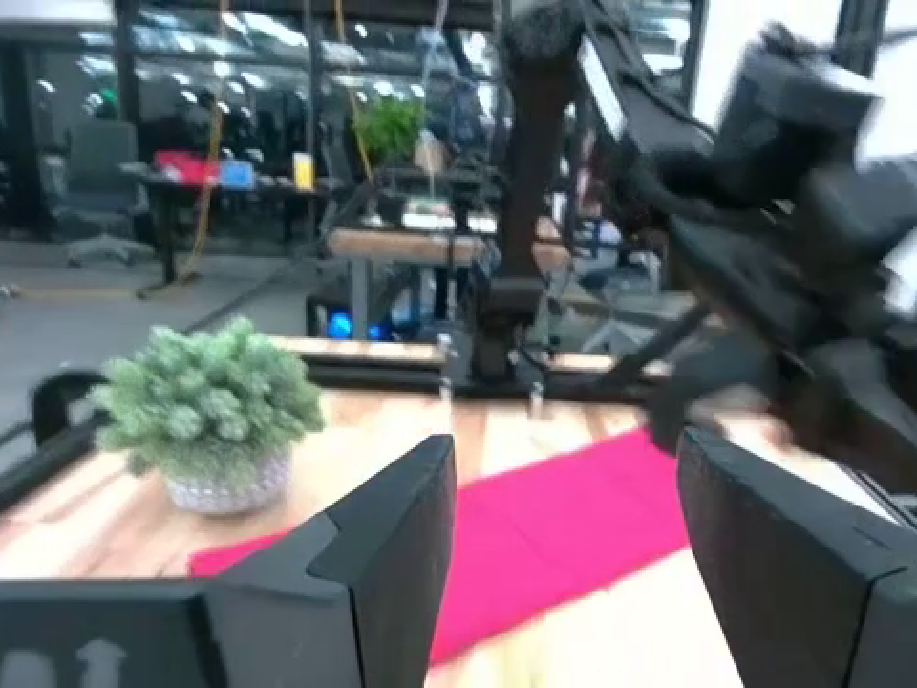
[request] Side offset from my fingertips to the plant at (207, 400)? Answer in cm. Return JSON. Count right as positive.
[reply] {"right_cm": -22}
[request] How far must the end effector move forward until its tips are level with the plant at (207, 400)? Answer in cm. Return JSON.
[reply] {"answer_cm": 29}
